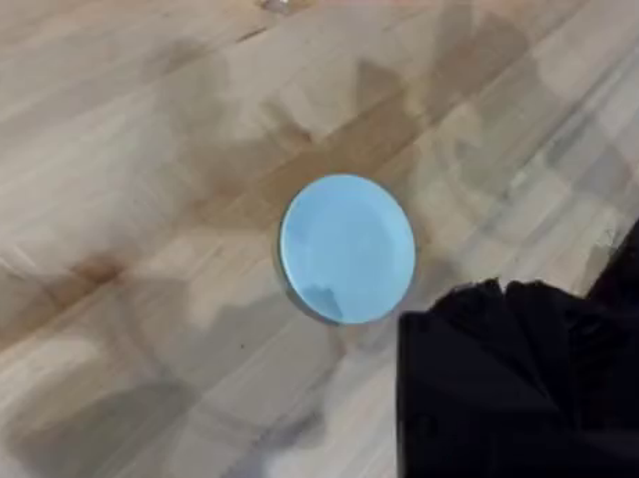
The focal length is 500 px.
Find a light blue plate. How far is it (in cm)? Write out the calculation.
Position in the image: (345, 230)
Opposite edges: (347, 175), (347, 323)
Size in the image = 323 − 175 = 148 px
True size ≈ 11.4 cm
Distance = focal length × true size / size in the image = 500 × 11.4 / 148 = 38.5 cm
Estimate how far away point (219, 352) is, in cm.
32.7
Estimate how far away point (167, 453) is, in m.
0.301
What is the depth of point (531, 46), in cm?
55.2
